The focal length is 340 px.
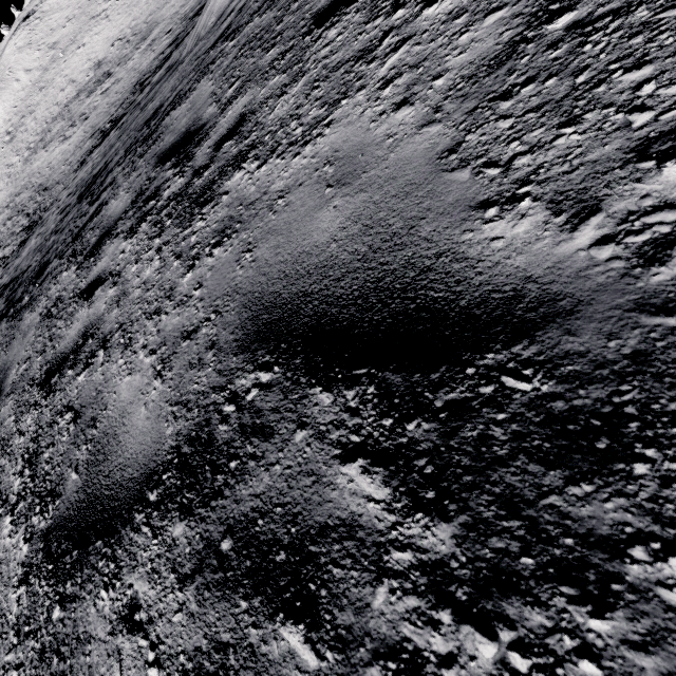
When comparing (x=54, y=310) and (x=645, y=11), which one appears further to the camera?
(x=54, y=310)

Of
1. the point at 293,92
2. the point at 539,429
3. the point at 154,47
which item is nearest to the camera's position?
the point at 539,429

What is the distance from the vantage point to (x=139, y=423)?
181 centimetres

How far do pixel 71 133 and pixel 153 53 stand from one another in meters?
12.9

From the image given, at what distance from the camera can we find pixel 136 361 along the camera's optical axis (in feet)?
7.16

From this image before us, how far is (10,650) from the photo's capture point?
1.61 m

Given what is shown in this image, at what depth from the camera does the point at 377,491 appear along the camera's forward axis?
0.89 metres

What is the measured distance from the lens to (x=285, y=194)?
6.39ft

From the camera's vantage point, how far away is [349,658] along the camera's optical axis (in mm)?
761

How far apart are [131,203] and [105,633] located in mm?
4528

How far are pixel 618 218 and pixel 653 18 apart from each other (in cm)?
73

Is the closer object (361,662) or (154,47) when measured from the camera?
(361,662)

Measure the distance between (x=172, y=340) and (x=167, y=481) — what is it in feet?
2.80

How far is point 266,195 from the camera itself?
2092 millimetres

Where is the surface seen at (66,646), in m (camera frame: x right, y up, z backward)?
(-1.11, -1.26, -1.38)

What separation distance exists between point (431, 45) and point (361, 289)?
138 cm

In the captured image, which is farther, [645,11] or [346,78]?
[346,78]

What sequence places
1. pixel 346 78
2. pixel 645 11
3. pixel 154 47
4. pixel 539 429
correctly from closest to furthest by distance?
pixel 539 429 < pixel 645 11 < pixel 346 78 < pixel 154 47

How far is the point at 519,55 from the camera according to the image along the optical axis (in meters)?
1.29

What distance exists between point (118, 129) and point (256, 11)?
15777mm

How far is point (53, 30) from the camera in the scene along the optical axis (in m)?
48.6

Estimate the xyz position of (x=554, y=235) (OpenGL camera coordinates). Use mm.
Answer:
(579, 276, -906)

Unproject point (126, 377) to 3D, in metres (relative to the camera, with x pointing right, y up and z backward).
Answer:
(-1.36, -0.25, -2.18)
